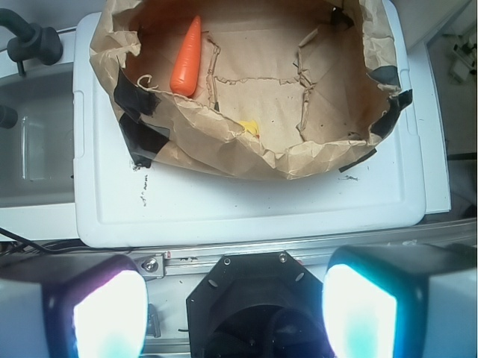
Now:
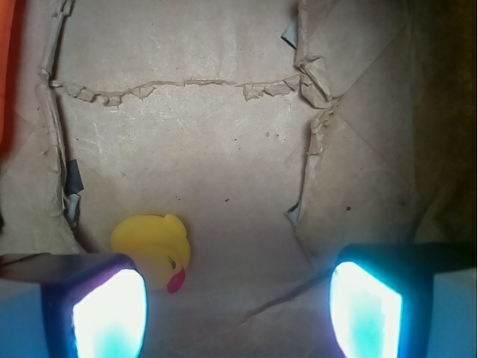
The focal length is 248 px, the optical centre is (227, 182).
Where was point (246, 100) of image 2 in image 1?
[280, 84]
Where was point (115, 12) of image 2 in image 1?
[235, 54]
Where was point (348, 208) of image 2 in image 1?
[321, 125]
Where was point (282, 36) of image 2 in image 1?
[293, 63]
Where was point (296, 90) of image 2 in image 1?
[298, 81]
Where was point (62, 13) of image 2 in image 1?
[216, 52]
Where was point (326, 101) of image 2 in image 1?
[310, 84]
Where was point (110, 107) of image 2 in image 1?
[231, 85]
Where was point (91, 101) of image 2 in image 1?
[225, 82]
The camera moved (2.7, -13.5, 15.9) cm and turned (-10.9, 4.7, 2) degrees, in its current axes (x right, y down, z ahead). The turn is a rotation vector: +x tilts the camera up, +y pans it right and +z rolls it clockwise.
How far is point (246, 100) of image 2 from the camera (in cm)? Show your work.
In image 1: (280, 84)
Lens distortion: small
Without the rotation = (280, 84) rotated by (10.9, -4.7, -2) degrees = (259, 25)
Disparity in y = 25 − 100 = -75 px
Pixels from centre = 25 − 182 = -157 px
Depth = (focal length × move down − pixels from centre × move ahead) ÷ disparity = (248 × (-13.5) − (-157) × 15.9) ÷ (-75) = (-3348 − (-2496.3)) ÷ (-75) = -851.7 ÷ (-75) = 11.4 cm
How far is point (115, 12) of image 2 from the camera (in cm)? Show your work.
In image 1: (235, 54)
Lens distortion: too large to triangulate
Estimated depth ≈ 9.6 cm
